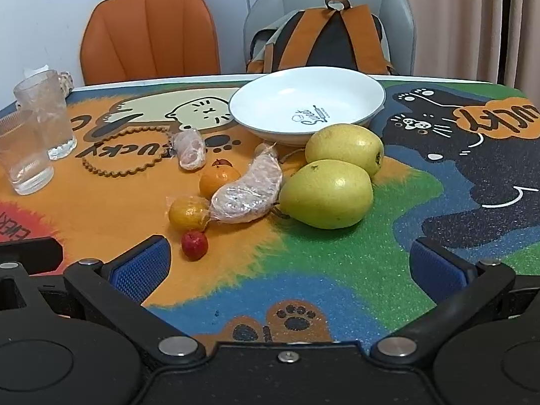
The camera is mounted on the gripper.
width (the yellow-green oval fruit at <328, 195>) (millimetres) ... 84
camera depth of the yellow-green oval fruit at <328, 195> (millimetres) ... 314
